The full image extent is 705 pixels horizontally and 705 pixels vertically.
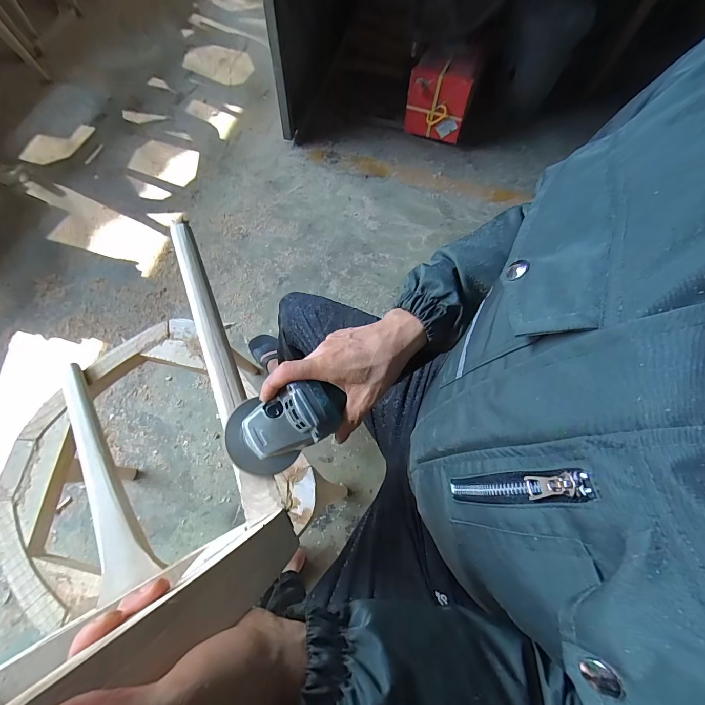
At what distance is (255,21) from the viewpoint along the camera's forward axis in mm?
1797

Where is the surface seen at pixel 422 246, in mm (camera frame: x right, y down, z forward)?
(278, -421, 1383)

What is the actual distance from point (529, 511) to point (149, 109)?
2.050 metres

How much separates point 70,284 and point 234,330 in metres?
0.648

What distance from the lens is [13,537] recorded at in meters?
0.579

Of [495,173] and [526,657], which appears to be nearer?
[526,657]

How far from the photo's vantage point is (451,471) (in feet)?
0.829

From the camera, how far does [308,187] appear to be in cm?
145.8

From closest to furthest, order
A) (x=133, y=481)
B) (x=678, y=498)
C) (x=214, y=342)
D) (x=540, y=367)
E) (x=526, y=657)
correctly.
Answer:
(x=678, y=498), (x=540, y=367), (x=526, y=657), (x=214, y=342), (x=133, y=481)

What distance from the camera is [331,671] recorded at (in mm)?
206

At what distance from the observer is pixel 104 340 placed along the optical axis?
1197 mm

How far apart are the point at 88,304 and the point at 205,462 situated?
737 millimetres

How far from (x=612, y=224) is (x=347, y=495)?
989 mm

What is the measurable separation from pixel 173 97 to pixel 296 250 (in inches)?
38.89

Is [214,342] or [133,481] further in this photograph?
[133,481]

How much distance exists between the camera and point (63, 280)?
1277 mm

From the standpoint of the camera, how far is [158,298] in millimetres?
1262

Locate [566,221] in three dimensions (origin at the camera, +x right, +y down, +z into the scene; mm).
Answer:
(124, -76, 201)

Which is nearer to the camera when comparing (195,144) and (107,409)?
(107,409)

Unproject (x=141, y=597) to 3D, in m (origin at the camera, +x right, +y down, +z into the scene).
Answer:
(-0.134, 0.155, 0.221)

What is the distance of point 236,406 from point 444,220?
1310 mm

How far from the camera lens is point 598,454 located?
143 millimetres

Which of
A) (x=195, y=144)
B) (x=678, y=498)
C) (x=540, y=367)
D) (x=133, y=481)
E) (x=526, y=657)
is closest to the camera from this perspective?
(x=678, y=498)
